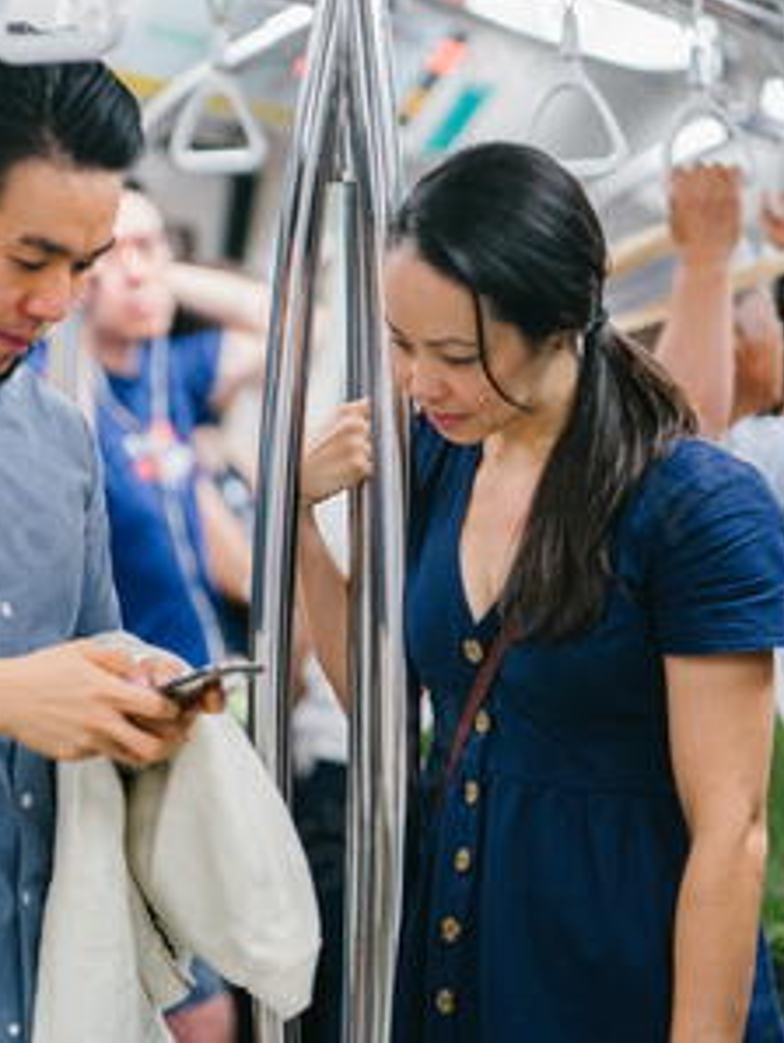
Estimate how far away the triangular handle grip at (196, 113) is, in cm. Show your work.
Endpoints: (212, 67), (212, 174)
Physical size ≈ 16.4 cm
Apparent size = 174 − 67 = 107 px
Focal length ≈ 1800 px
Depth = focal length × physical size / apparent size = 1800 × 16.4 / 107 = 275.9 cm
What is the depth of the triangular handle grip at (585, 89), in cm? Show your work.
Endpoints: (558, 62), (621, 165)
Physical size ≈ 16.3 cm
Apparent size = √((621 − 558)² + (165 − 62)²) = 121 px
Depth = focal length × physical size / apparent size = 1800 × 16.3 / 121 = 242.5 cm
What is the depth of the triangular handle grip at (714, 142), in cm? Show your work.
Endpoints: (661, 156), (753, 156)
Physical size ≈ 13.0 cm
Apparent size = 753 − 661 = 92 px
Depth = focal length × physical size / apparent size = 1800 × 13.0 / 92 = 254.3 cm
